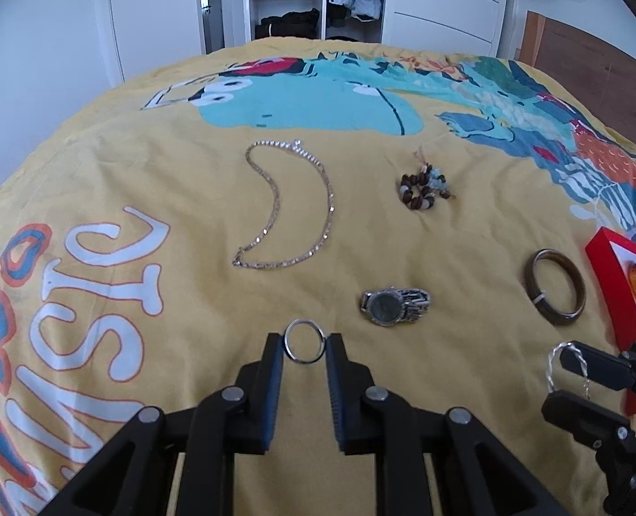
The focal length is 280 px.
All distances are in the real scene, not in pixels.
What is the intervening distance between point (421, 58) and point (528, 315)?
0.967 meters

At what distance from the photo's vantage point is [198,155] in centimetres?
25.2

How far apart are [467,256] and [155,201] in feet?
0.850

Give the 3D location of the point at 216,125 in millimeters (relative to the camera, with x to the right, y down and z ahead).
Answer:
(-124, -167, 299)

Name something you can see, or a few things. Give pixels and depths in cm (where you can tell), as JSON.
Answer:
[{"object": "red-rimmed tray", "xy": [615, 272]}, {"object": "yellow bedcover", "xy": [173, 182], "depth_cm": 22.4}, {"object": "silver chain necklace", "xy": [291, 204]}, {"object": "brown bead bracelet", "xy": [421, 189]}, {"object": "brown bangle", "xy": [555, 288]}, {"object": "small silver ring", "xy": [306, 325]}]

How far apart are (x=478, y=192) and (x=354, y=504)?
277 mm

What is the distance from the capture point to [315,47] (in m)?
0.689

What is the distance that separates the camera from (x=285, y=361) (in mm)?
137

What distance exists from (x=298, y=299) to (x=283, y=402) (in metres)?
0.061

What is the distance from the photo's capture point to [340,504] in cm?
8.9

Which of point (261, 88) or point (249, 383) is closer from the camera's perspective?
point (249, 383)

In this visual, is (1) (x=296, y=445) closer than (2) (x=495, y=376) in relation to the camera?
Yes

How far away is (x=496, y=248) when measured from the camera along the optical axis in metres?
0.198

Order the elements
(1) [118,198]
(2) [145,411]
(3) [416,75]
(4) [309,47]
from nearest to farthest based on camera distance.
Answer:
(2) [145,411], (1) [118,198], (3) [416,75], (4) [309,47]

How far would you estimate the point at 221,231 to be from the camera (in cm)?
19.1

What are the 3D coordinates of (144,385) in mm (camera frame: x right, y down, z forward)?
(-93, 68, 115)

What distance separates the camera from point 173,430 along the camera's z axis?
0.062m

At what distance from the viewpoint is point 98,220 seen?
0.187 m
